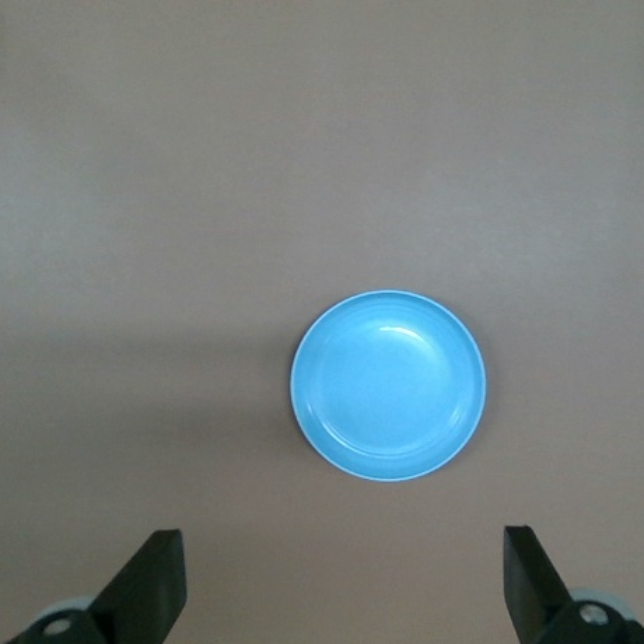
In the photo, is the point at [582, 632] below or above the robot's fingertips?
Below
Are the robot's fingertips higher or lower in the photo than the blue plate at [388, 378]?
Lower
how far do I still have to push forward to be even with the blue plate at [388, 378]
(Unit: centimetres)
40.5 centimetres
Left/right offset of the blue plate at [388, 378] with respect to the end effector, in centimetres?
Right 2.2 centimetres
